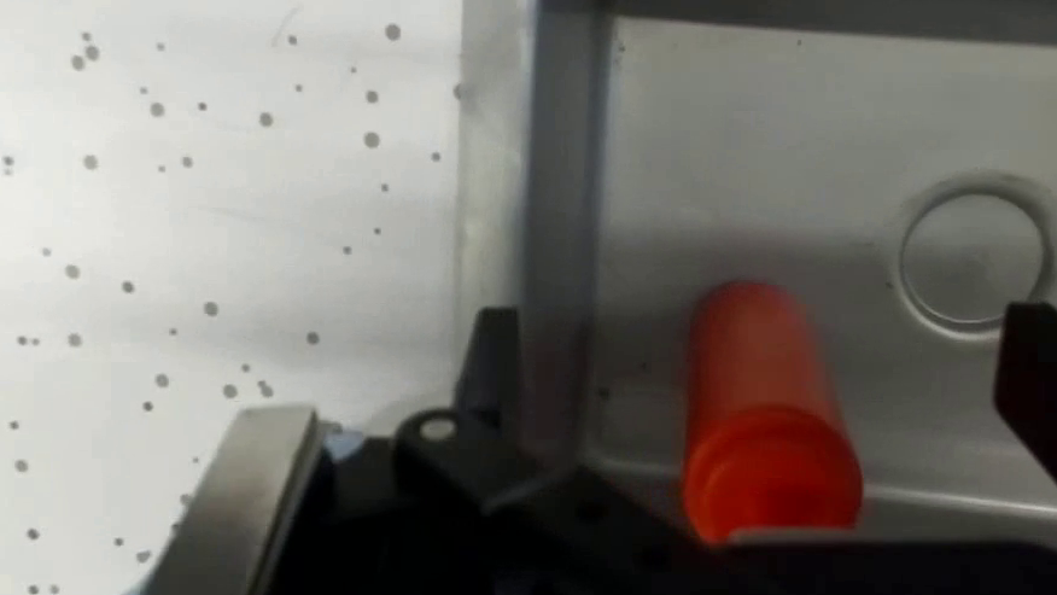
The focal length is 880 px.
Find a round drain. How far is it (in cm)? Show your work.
Location: (975, 244)
Edge pixels: (915, 304), (1028, 214)
Apparent size = √((1028 - 915)² + (304 - 214)²) = 144 px
Physical size ≈ 3.5 cm
Distance = focal length · physical size / apparent size = 880 · 3.5 / 144 = 21.4 cm
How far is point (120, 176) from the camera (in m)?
0.196
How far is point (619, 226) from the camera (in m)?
0.229
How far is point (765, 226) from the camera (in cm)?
22.5
